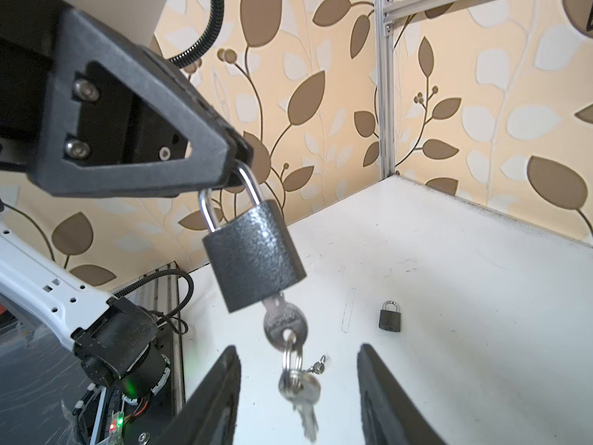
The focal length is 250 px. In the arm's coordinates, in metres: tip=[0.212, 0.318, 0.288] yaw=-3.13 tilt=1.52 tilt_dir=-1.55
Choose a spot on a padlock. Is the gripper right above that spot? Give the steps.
Padlock: at (254, 254)
Spot straight below the gripper: (296, 358)
Offset right in the image: about -0.007 m
Offset up in the image: about 0.011 m
Image right, in the arm's axes = (cos(yaw), sin(yaw)) = (cos(-3.13), sin(-3.13)) = (-1.000, -0.012)
Image up, in the arm's axes = (-sin(yaw), cos(yaw)) = (0.012, -1.000)
Move = offset right * image right + offset up * image up = -0.007 * (-1.000, -0.012) + 0.011 * (0.012, -1.000) = (0.007, -0.011) m
Goal = tip + move = (0.212, 0.318) + (0.007, -0.011) = (0.219, 0.307) m
Distance to move = sqrt(0.007^2 + (-0.011)^2) = 0.013 m
Lined up (within 0.02 m)? 0.013 < 0.02, so yes
